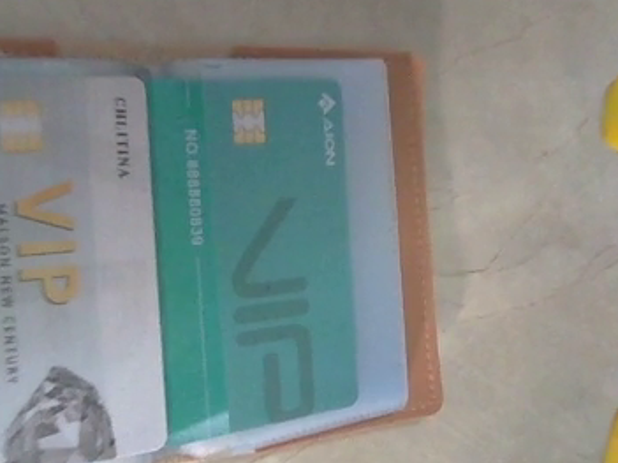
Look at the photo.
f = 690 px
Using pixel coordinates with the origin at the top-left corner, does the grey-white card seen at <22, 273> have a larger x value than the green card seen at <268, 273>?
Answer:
No.
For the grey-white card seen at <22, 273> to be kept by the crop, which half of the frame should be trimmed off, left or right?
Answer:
Right.
